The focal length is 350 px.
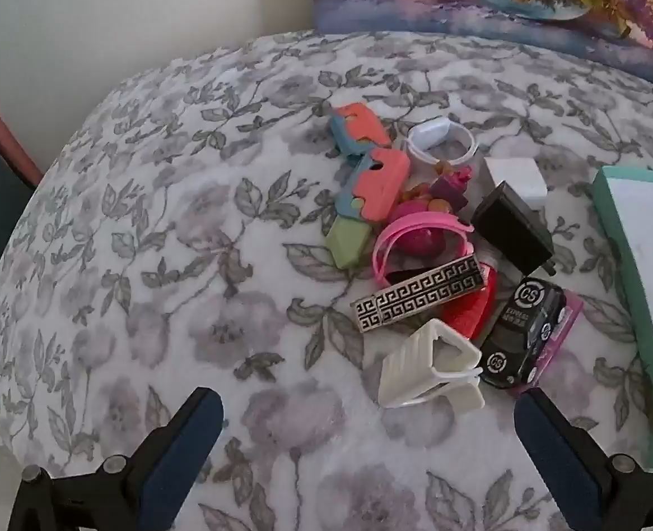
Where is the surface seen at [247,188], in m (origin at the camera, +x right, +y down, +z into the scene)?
(-0.071, -0.069, 0.299)

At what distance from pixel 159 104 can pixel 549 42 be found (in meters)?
0.583

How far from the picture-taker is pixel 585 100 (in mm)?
278

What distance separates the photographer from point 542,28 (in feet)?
1.054

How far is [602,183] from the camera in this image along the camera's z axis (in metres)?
0.196

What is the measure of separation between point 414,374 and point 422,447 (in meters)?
0.058

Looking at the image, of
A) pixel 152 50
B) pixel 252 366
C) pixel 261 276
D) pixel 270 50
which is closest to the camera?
pixel 252 366

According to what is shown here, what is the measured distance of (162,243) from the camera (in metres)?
0.293

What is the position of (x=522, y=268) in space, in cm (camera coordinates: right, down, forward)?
(12.1, 0.0, 18.9)

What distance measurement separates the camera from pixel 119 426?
0.216 m

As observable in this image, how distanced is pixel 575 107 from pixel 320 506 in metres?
0.432

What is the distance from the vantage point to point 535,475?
0.144 meters

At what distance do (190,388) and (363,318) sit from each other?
0.435 feet

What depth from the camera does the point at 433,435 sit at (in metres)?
0.172

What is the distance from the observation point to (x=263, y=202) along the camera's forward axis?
0.286 m

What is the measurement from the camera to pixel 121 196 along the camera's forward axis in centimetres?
35.2

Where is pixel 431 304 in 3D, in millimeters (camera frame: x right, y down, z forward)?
(59, 21, 185)

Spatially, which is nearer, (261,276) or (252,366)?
(252,366)

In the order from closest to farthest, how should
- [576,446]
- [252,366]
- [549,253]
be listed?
[576,446] < [549,253] < [252,366]

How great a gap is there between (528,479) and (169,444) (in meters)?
0.187

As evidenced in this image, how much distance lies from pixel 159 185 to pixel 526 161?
35.2cm

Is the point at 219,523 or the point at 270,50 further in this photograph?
the point at 270,50

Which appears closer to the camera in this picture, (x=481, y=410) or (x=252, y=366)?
(x=481, y=410)
